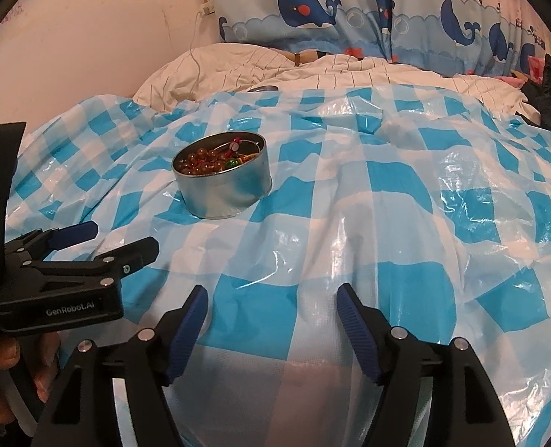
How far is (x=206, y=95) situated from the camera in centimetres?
71.2

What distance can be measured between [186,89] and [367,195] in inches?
31.06

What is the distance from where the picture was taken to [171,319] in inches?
3.17

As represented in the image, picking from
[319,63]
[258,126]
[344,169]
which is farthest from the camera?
[319,63]

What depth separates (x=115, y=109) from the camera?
1.288 ft

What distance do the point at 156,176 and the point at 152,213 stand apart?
0.230 ft

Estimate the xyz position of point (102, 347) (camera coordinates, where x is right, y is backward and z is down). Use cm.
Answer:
(-6.5, -5.9, 4.6)

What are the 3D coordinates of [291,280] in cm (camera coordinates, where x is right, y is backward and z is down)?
(1.0, -14.1, 3.6)

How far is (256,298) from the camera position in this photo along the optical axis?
132mm

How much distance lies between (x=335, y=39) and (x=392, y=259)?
1.03 metres

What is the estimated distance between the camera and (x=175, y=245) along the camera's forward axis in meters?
0.19

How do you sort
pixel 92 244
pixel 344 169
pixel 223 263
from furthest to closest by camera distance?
pixel 92 244 > pixel 344 169 > pixel 223 263

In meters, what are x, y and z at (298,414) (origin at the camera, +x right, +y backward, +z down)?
(0.011, -0.075, 0.085)

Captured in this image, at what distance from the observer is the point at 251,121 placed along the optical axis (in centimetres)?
36.9

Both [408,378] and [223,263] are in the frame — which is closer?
[408,378]

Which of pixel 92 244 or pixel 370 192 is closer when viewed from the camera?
pixel 370 192

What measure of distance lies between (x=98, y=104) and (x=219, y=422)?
0.58 m

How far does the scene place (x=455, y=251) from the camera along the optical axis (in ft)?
0.42

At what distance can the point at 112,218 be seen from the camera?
0.851 ft

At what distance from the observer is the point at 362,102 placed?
33.7cm

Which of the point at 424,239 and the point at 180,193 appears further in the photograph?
the point at 180,193

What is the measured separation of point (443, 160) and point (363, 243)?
0.15 meters

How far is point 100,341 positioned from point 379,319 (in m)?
0.19
